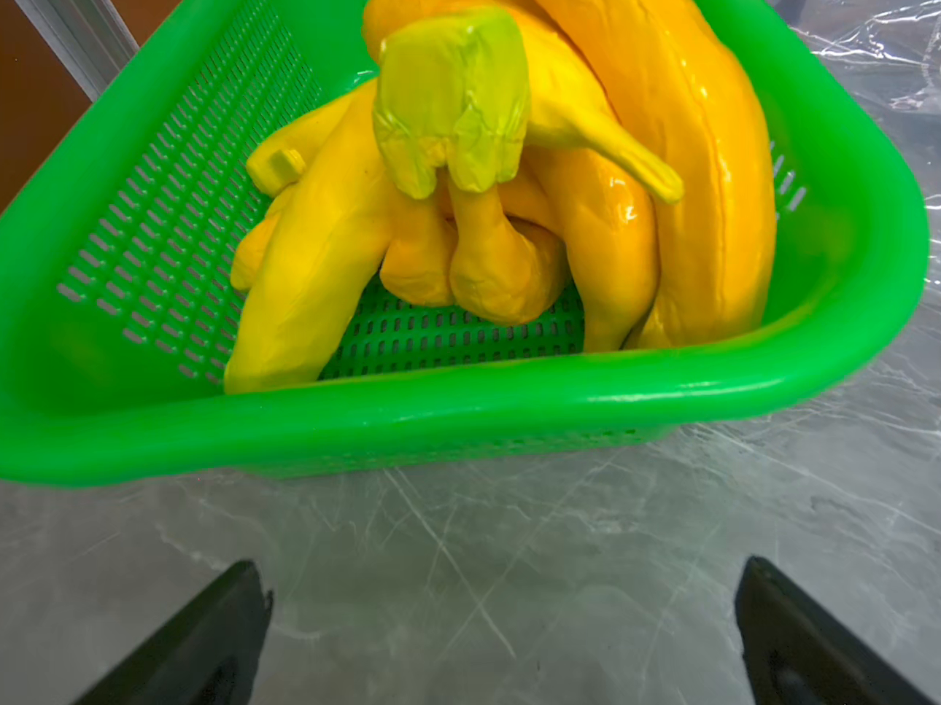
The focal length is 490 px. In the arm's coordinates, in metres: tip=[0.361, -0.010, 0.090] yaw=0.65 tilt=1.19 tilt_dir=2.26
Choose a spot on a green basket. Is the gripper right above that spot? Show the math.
Green basket: at (82, 326)
Spot straight below the gripper: (528, 653)
Error right in the picture ≈ -0.132 m
Error up in the picture ≈ 0.073 m
Picture right, in the arm's axes = (cos(yaw), sin(yaw)) = (cos(0.65), sin(0.65)) = (0.796, 0.605)
Picture up, in the arm's axes = (-sin(yaw), cos(yaw)) = (-0.605, 0.796)
Move = error right × picture right + error up × picture up = -0.132 × (0.796, 0.605) + 0.073 × (-0.605, 0.796) = (-0.149, -0.022) m
Goal = tip + move = (0.361, -0.010) + (-0.149, -0.022) = (0.212, -0.032) m
Length of the move = √((-0.149)² + (-0.022)²) = 0.151 m
Lined up (within 0.02 m)? 0.151 ≥ 0.02, so no
